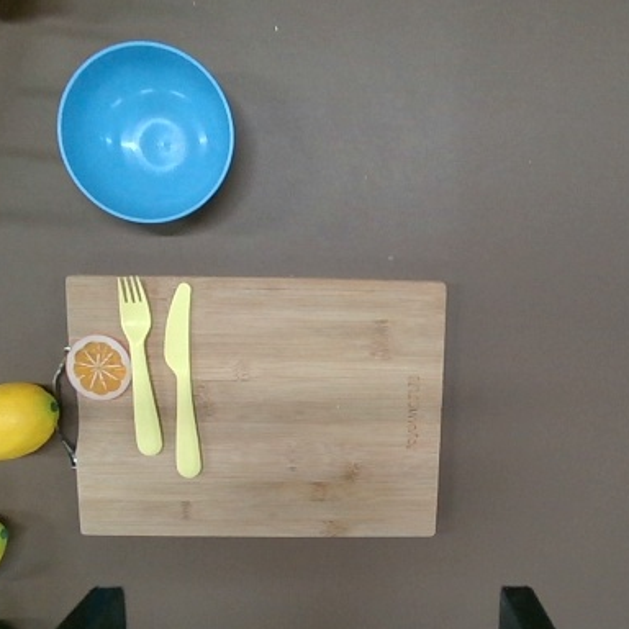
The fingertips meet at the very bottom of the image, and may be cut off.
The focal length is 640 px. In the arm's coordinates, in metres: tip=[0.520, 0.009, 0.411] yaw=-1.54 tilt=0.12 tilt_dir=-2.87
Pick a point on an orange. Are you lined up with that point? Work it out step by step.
Orange: pixel (95, 362)
Spot straight below the gripper: (329, 339)
Error right in the image ≈ -0.204 m
Error up in the image ≈ -0.015 m
Image right, in the arm's axes = (cos(yaw), sin(yaw)) = (cos(-1.54), sin(-1.54)) = (0.031, -1.000)
Image up, in the arm's axes = (-sin(yaw), cos(yaw)) = (1.000, 0.031)
Move = error right × image right + error up × image up = -0.204 × (0.031, -1.000) + (-0.015) × (1.000, 0.031) = (-0.021, 0.204) m
Target = tip + move = (0.520, 0.009) + (-0.021, 0.204) = (0.499, 0.213) m
Distance to move = √((-0.021)² + 0.204²) = 0.205 m
Lined up (within 0.02 m)? 0.205 ≥ 0.02, so no
